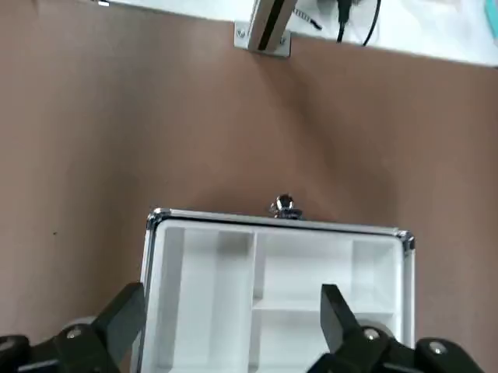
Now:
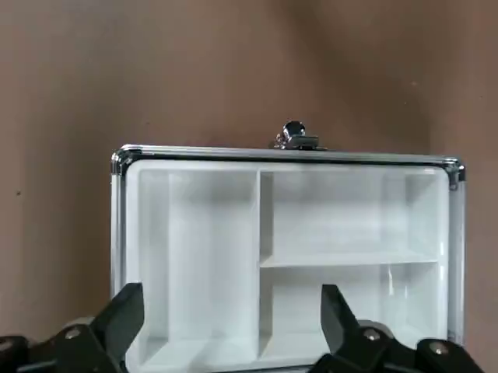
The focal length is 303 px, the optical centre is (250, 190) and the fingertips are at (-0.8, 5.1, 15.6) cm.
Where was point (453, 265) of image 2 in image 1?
[407, 317]
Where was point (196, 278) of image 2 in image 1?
[200, 316]
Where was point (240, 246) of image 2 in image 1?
[237, 291]
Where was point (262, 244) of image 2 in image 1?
[255, 290]
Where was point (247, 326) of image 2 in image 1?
[239, 359]
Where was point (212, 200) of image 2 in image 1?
[218, 253]
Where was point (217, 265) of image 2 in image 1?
[218, 306]
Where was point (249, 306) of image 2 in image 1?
[241, 341]
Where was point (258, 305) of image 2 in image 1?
[249, 341]
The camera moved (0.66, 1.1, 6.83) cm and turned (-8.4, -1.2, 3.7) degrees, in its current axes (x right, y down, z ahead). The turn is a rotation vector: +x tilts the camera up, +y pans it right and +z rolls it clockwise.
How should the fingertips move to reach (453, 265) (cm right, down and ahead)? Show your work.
Match in image 1: (407, 317)
Lens distortion: small
Corrected for the turn = (407, 317) rotated by (8.4, 1.2, -3.7) degrees = (414, 259)
Shift in x = 414 - 453 = -39 px
Pixels from centre = 414 - 250 = 164 px
Depth = (focal length × move right - pixels from centre × move ahead) / shift = (303 × 0.66 - 164 × 6.83) / (-39) = (199.98 - 1120.12) / (-39) = -920.14 / (-39) = 23.6 cm
Right of the camera ≈ 16.0 cm
Down from the camera ≈ 5.9 cm
From the fingertips = (right, down, depth) - fingertips = (16.0, 5.9, 23.6) - (-0.8, 5.1, 15.6) = (16.8, 0.8, 8.0) cm
If I closed now, would that point be between the fingertips? no
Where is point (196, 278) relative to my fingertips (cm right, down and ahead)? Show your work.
Match in image 1: (200, 316)
Lens distortion: small
Corrected for the turn = (200, 316) rotated by (8.4, 1.2, -3.7) degrees = (215, 269)
Shift in x = 215 - 196 = 19 px
Pixels from centre = 215 - 250 = -35 px
Depth = (focal length × move right - pixels from centre × move ahead) / shift = (303 × 0.66 - (-35) × 6.83) / 19 = (199.98 - (-239.05)) / 19 = 439.03 / 19 = 23.1 cm
Right of the camera = (x - centre x) × depth / focal length = (196 - 250) × 23.1 / 303 = -4.1 cm
Down from the camera = (y - centre y) × depth / focal length = (278 - 190) × 23.1 / 303 = 6.7 cm
From the fingertips = (right, down, depth) - fingertips = (-4.1, 6.7, 23.1) - (-0.8, 5.1, 15.6) = (-3.3, 1.6, 7.5) cm
If I closed now, would that point be between the fingertips? no
